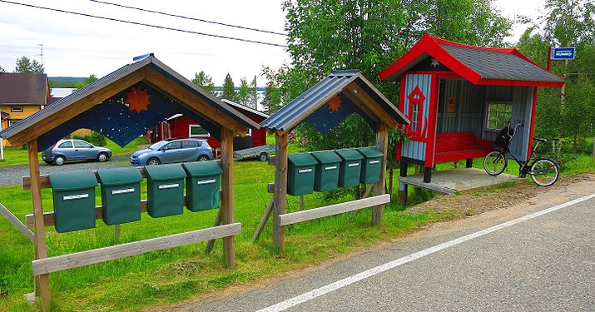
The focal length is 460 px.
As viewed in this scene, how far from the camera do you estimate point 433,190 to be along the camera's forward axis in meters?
10.8

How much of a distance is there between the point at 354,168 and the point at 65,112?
4.03m

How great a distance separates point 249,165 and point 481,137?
1374cm

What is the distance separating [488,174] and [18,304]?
35.6 feet

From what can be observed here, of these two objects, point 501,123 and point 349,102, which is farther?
point 501,123

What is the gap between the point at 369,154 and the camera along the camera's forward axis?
7.18 metres

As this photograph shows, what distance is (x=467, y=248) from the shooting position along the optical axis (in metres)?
6.49

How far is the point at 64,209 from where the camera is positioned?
456cm

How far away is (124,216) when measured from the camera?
497 cm

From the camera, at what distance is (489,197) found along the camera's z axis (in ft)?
32.0

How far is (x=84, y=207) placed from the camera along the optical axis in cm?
468

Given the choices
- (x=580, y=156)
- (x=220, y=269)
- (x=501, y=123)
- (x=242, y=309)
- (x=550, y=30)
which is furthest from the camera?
(x=550, y=30)

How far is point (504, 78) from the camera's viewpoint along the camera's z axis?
9.72 m

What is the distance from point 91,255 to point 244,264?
72.3 inches

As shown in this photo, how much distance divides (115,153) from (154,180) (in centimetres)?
2718

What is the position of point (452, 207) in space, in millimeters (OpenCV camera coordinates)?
(3009, 1003, 8859)

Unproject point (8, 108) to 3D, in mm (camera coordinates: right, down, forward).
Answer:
(-24474, -4020, 38625)

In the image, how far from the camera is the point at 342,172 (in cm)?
688

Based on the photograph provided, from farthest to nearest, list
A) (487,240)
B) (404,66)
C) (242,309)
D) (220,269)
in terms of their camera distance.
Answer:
(404,66) → (487,240) → (220,269) → (242,309)

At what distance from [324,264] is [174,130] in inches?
979

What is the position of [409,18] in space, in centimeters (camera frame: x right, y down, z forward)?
(274, -338, 1121)

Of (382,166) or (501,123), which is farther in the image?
(501,123)

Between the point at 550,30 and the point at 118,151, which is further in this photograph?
the point at 118,151
